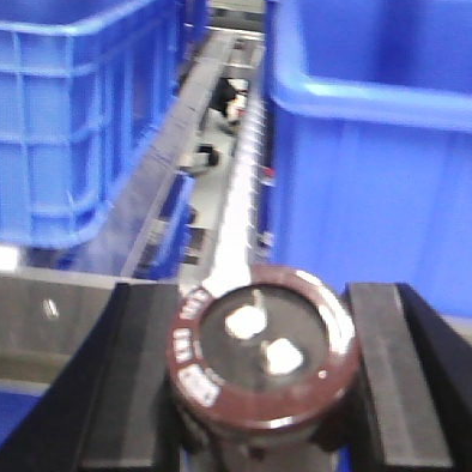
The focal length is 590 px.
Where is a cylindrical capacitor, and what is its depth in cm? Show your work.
Position in the image: (265, 355)
Edge pixels: (169, 368), (357, 368)
Size in pixels = 357 - 169 = 188 px
Actual size ≈ 2.6 cm
Distance = focal length · actual size / size in pixels = 590 · 2.6 / 188 = 8.2 cm
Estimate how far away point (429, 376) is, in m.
0.09
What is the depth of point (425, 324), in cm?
9.4
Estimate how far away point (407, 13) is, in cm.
72.3
